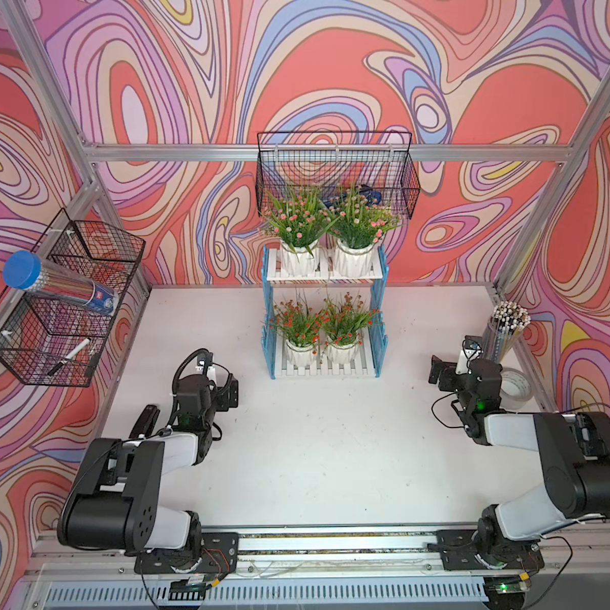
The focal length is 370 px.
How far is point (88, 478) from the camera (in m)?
0.46
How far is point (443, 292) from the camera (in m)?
1.25
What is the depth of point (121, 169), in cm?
95.2
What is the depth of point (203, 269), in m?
1.21
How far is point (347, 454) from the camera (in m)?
0.88
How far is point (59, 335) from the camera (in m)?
0.77
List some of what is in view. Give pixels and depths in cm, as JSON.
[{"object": "pencil holder with pencils", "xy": [508, 318], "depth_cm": 90.0}, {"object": "clear tube blue cap", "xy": [24, 270], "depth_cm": 63.8}, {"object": "blue white wooden plant rack", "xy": [328, 323], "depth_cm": 92.8}, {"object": "clear tape roll", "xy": [515, 386], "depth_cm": 98.7}, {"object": "white pen in basket", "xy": [85, 343], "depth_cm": 76.2}, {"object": "blue stapler in basket", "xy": [370, 195], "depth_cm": 87.3}]
